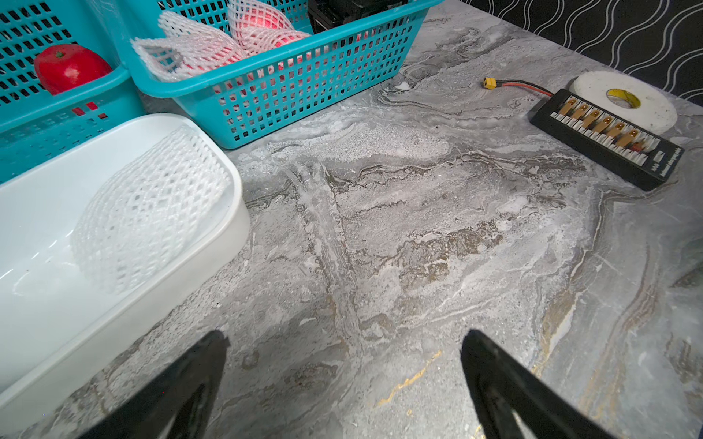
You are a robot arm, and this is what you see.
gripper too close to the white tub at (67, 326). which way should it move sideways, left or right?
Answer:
right
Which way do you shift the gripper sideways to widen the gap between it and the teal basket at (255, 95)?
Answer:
right
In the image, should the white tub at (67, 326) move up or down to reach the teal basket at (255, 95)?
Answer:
up
